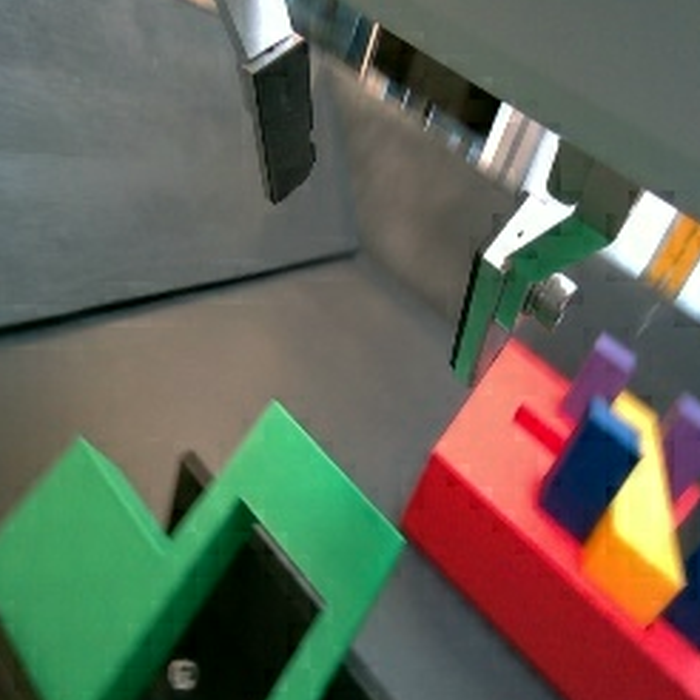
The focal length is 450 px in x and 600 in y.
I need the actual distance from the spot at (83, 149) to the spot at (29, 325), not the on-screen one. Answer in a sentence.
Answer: A straight line from the spot at (83, 149) to the spot at (29, 325) would be 102 millimeters long.
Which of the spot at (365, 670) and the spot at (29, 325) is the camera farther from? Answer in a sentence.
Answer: Of the spot at (365, 670) and the spot at (29, 325), the one farther from the camera is the spot at (29, 325).
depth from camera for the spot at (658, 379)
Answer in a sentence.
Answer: The distance between the lens and the spot at (658, 379) is 467 millimeters.
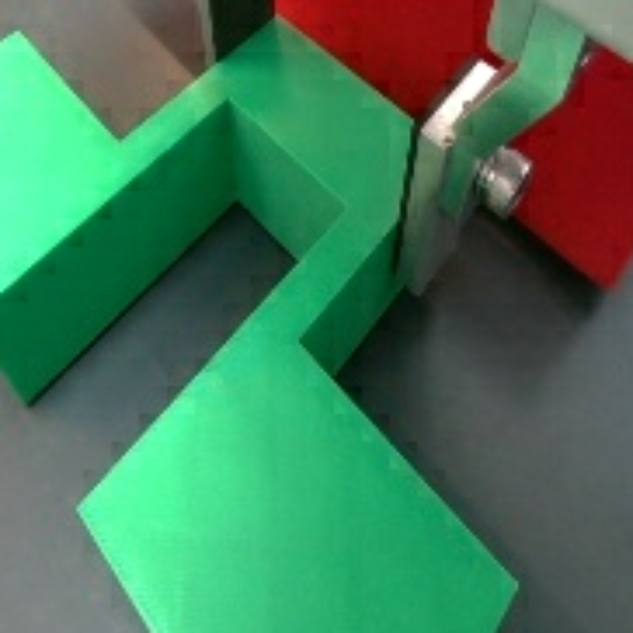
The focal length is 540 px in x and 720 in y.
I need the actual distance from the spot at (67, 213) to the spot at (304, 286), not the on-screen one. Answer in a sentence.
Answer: A straight line from the spot at (67, 213) to the spot at (304, 286) would be 63 millimeters long.
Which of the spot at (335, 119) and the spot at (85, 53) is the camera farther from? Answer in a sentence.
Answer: Of the spot at (335, 119) and the spot at (85, 53), the one farther from the camera is the spot at (85, 53).
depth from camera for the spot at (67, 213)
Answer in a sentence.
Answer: The distance between the lens and the spot at (67, 213) is 136 millimeters.
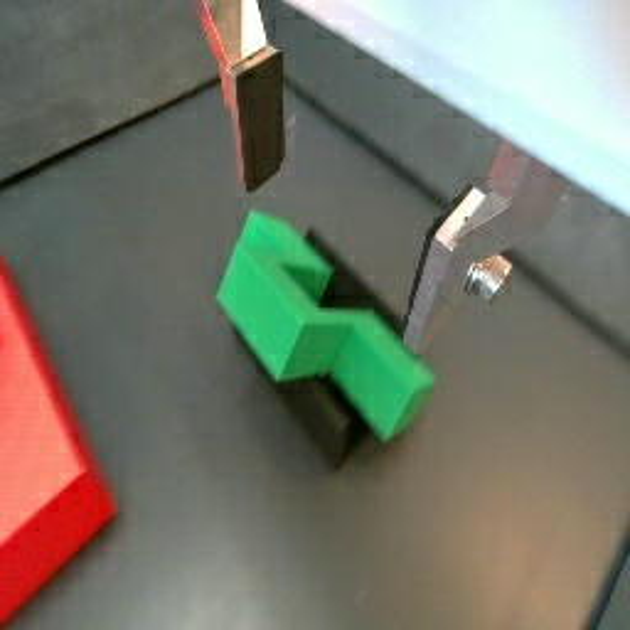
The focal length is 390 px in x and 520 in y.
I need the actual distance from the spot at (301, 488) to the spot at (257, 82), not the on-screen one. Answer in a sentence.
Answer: A straight line from the spot at (301, 488) to the spot at (257, 82) would be 189 millimeters long.
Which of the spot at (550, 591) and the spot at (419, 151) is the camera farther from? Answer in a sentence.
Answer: Of the spot at (550, 591) and the spot at (419, 151), the one farther from the camera is the spot at (419, 151).
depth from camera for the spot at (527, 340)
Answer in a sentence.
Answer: The distance between the lens and the spot at (527, 340) is 320 millimeters.
